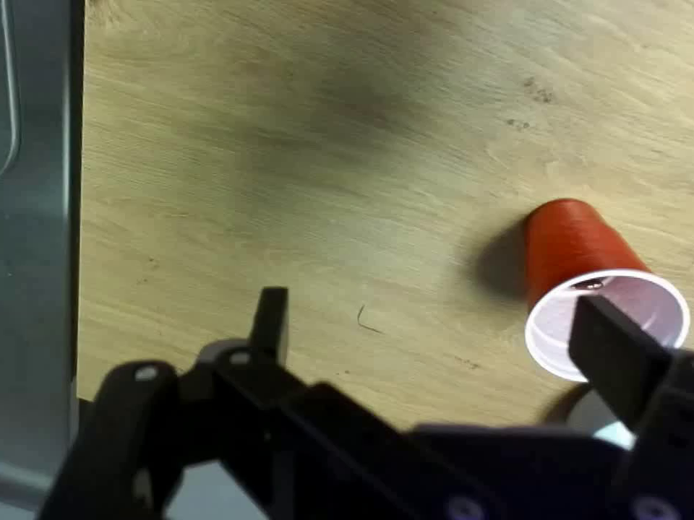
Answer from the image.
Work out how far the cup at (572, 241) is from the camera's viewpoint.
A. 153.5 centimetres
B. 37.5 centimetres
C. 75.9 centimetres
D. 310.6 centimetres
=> B.
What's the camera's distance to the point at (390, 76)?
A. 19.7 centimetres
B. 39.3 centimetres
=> B.
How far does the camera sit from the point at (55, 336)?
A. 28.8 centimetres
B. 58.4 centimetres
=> B.
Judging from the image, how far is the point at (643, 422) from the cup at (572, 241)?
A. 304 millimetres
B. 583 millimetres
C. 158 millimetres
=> A.
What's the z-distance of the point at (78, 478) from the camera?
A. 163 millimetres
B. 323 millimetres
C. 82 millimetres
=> C.
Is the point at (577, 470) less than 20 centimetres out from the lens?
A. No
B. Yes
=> B.
